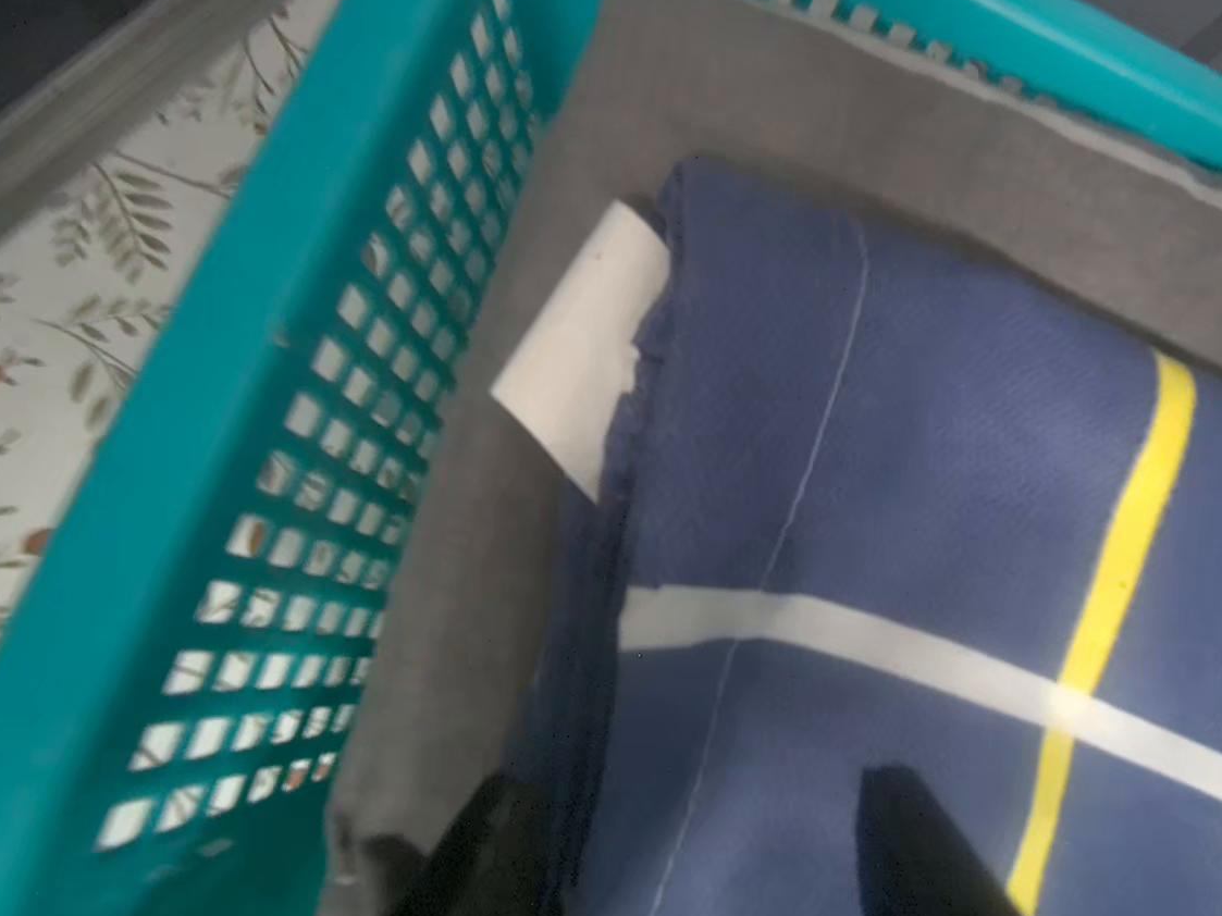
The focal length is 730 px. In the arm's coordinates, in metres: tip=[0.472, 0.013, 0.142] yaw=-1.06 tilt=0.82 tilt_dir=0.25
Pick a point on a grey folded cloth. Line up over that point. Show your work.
Grey folded cloth: pixel (890, 111)
Going straight down, the gripper lands at: (663, 781)
Error right in the image ≈ 0.046 m
Error up in the image ≈ 0.117 m
Image right, in the arm's axes = (cos(yaw), sin(yaw)) = (cos(-1.06), sin(-1.06)) = (0.489, -0.872)
Image up, in the arm's axes = (-sin(yaw), cos(yaw)) = (0.872, 0.489)
Move = error right * image right + error up * image up = 0.046 * (0.489, -0.872) + 0.117 * (0.872, 0.489) = (0.125, 0.017) m
Target = tip + move = (0.472, 0.013) + (0.125, 0.017) = (0.597, 0.030) m
Distance to move = sqrt(0.125^2 + 0.017^2) = 0.126 m
Lined up before the move (within 0.02 m)? 0.126 >= 0.02, so no
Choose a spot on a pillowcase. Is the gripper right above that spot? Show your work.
Pillowcase: pixel (947, 473)
Going straight down, the gripper lands at: (663, 781)
Error right in the image ≈ 0.046 m
Error up in the image ≈ 0.044 m
Image right, in the arm's axes = (cos(yaw), sin(yaw)) = (cos(-1.06), sin(-1.06)) = (0.489, -0.872)
Image up, in the arm's axes = (-sin(yaw), cos(yaw)) = (0.872, 0.489)
Move = error right * image right + error up * image up = 0.046 * (0.489, -0.872) + 0.044 * (0.872, 0.489) = (0.061, -0.019) m
Target = tip + move = (0.472, 0.013) + (0.061, -0.019) = (0.533, -0.006) m
Distance to move = sqrt(0.061^2 + (-0.019)^2) = 0.064 m
Lined up (within 0.02 m)? 0.064 >= 0.02, so no
